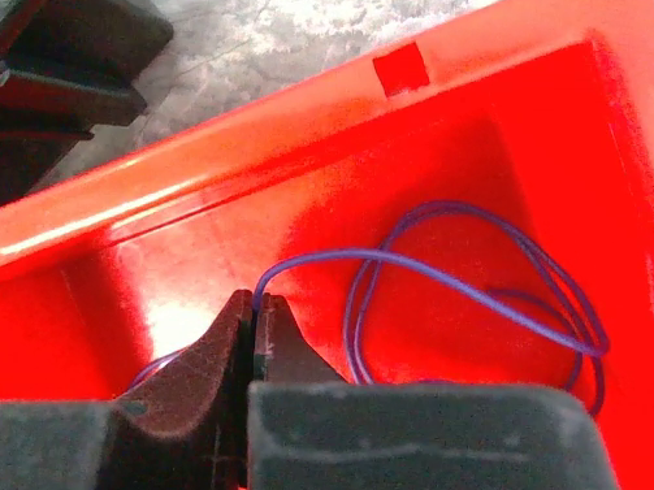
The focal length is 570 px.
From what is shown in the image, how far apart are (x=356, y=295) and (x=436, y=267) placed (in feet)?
0.080

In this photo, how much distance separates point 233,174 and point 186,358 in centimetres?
3.2

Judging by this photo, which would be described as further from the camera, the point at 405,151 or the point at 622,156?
the point at 405,151

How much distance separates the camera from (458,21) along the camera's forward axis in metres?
0.081

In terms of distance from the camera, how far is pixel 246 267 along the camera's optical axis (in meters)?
0.173

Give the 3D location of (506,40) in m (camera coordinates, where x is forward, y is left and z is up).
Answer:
(0.081, -0.025, 0.029)

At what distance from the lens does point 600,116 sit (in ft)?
0.290

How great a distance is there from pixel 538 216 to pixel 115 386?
14.2 centimetres

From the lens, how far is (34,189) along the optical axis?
0.176 m

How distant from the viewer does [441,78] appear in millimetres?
82

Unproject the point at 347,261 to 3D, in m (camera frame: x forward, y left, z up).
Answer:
(0.168, -0.006, -0.005)

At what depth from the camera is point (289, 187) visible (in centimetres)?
16.6

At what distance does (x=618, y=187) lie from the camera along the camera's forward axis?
9.5 cm

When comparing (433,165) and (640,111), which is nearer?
(640,111)

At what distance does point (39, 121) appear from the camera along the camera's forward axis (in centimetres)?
12.4

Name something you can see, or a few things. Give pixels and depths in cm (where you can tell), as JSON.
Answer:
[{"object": "red bin", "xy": [242, 147], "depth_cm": 8.8}, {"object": "purple cable", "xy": [457, 204]}]

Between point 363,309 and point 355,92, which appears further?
point 363,309

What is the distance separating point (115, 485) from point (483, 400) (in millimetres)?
23
